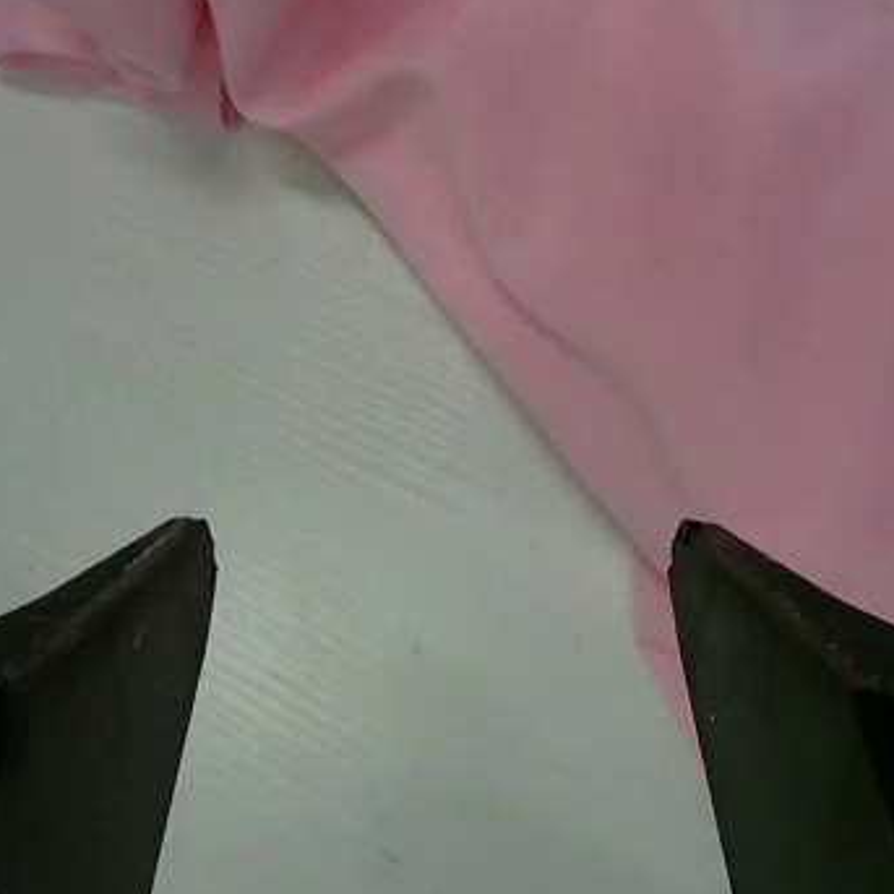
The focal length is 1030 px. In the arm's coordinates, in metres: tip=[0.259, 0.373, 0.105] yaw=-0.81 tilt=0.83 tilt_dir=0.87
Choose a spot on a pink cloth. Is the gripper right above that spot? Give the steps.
Pink cloth: pixel (830, 293)
Spot straight below the gripper: (493, 473)
Offset right in the image ≈ 0.068 m
Offset up in the image ≈ 0.039 m
Image right, in the arm's axes = (cos(yaw), sin(yaw)) = (cos(-0.81), sin(-0.81)) = (0.689, -0.724)
Image up, in the arm's axes = (-sin(yaw), cos(yaw)) = (0.724, 0.689)
Move = offset right × image right + offset up × image up = 0.068 × (0.689, -0.724) + 0.039 × (0.724, 0.689) = (0.075, -0.022) m
Goal = tip + move = (0.259, 0.373) + (0.075, -0.022) = (0.334, 0.351) m
Distance to move = √(0.075² + (-0.022)²) = 0.078 m
Lined up (within 0.02 m)? 0.078 ≥ 0.02, so no
